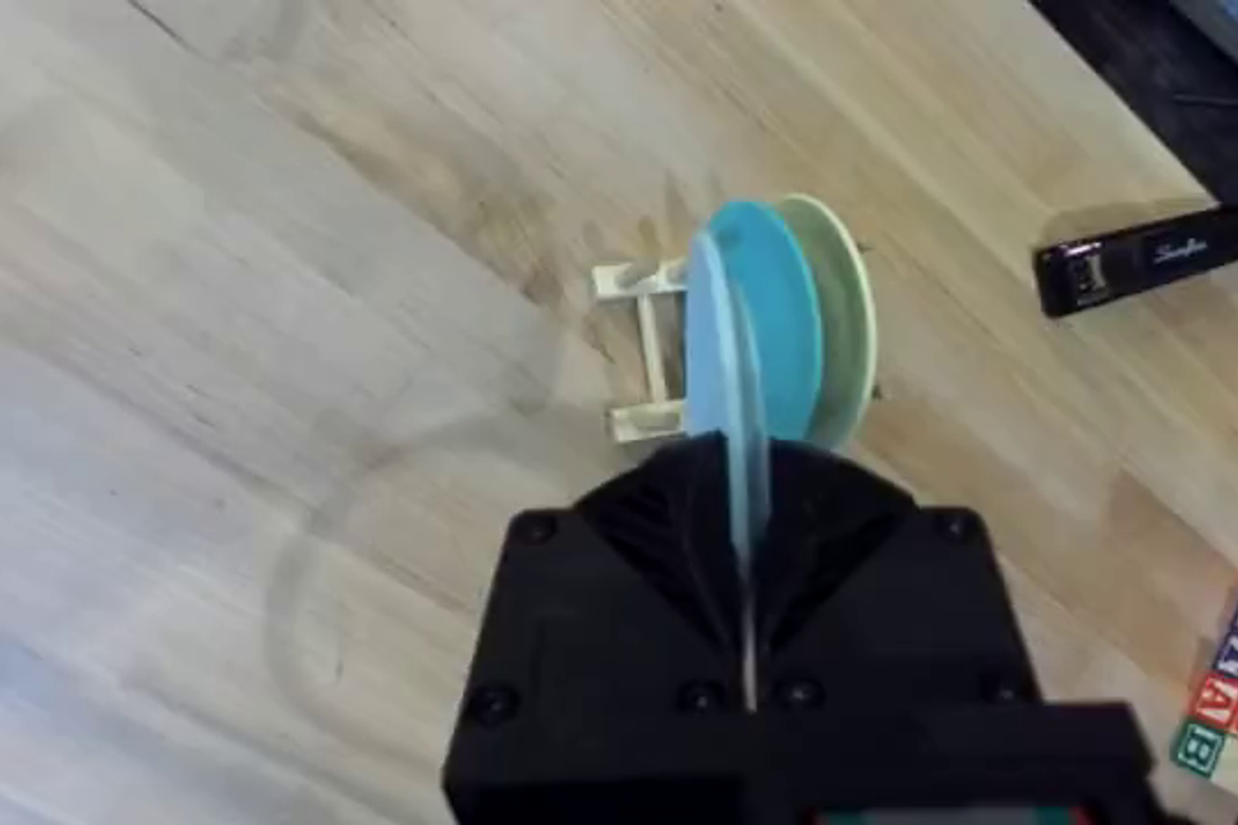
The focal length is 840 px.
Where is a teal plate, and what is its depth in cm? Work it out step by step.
Pixel: (766, 266)
Edges: (746, 203), (811, 428)
Apparent size = √((811 − 746)² + (428 − 203)²) = 234 px
Real size ≈ 9.7 cm
Distance from the camera = focal length × real size / apparent size = 840 × 9.7 / 234 = 34.8 cm
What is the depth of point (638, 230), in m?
0.411
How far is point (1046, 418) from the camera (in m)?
0.492
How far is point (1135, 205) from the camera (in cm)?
51.5
